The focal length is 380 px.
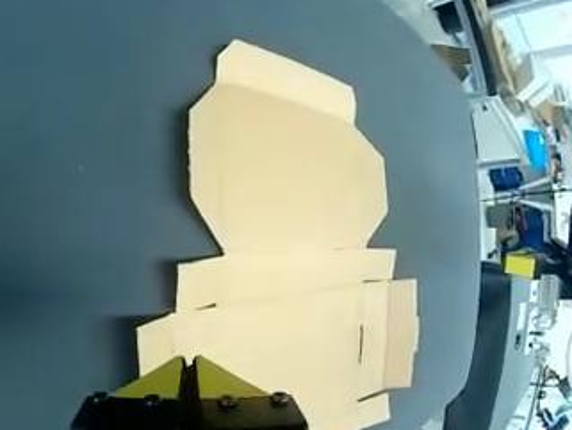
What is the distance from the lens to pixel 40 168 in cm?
18.9

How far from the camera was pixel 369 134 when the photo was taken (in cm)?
44.6

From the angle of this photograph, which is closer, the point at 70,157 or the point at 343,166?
the point at 70,157

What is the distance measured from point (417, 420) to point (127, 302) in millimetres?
539

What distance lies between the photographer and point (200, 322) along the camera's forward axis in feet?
0.86

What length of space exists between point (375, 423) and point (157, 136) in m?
0.44

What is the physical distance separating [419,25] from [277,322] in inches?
122.71

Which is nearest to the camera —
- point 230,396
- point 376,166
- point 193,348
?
point 230,396

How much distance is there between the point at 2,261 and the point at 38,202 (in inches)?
1.66

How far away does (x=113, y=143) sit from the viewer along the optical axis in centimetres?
22.5

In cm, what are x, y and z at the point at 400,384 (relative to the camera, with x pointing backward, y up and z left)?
(-42.7, -20.6, -15.4)

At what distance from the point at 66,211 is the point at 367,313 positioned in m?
0.34

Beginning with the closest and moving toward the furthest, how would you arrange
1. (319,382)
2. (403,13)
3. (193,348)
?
(193,348) < (319,382) < (403,13)

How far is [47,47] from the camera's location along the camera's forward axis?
0.19 metres

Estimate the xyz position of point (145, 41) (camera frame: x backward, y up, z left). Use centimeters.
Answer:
(-24.7, 13.2, 9.8)

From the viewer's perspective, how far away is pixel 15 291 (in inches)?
6.77

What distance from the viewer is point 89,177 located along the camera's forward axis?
212 mm

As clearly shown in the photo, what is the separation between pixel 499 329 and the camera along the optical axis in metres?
1.05

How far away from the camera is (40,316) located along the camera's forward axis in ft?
0.59

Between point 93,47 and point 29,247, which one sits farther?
point 93,47

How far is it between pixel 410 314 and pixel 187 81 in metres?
0.36

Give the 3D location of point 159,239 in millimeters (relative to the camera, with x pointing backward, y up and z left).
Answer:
(-244, -17, 85)

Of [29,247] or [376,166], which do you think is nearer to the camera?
[29,247]
